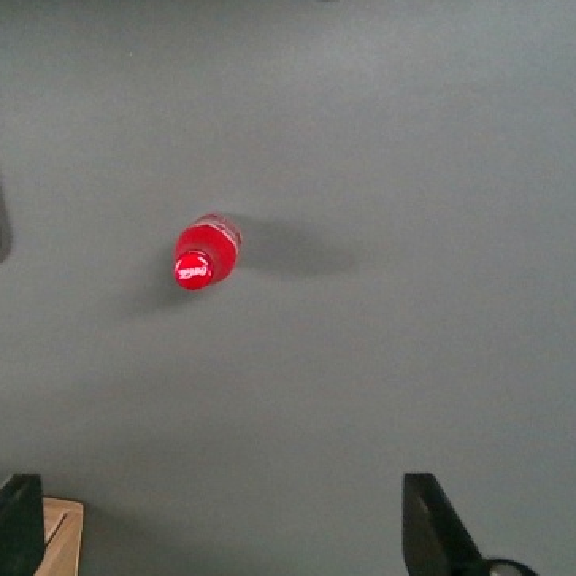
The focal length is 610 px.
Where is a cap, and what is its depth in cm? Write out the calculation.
Position in the image: (192, 267)
Edges: (173, 270), (213, 270)
Size in the image = 213 - 173 = 40 px
Physical size ~ 2.8 cm
Distance = focal length * physical size / size in the image = 610 * 2.8 / 40 = 42.7 cm
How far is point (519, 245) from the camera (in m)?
0.612
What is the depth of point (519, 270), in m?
0.616
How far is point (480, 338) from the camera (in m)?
0.629
